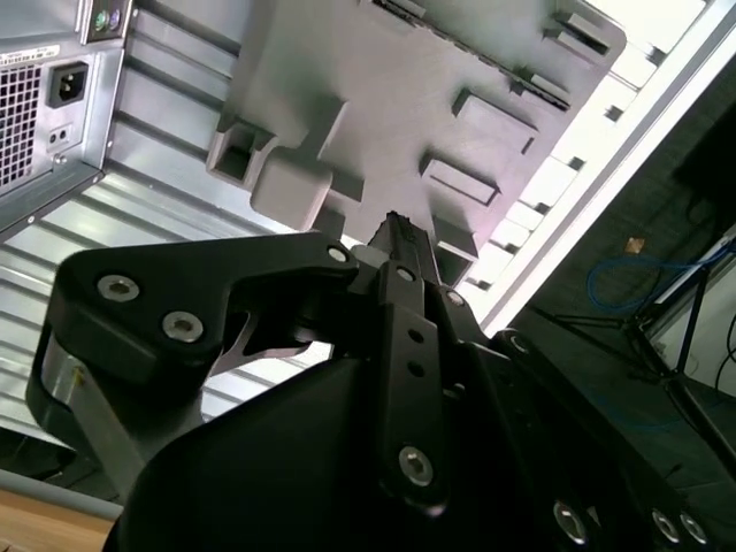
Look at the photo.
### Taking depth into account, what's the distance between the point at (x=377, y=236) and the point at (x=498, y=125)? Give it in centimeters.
18.0 cm or so.

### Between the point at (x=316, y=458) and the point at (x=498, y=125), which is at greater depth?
The point at (x=498, y=125) is more distant.

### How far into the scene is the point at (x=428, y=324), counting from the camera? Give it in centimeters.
About 10.4 cm from the camera.

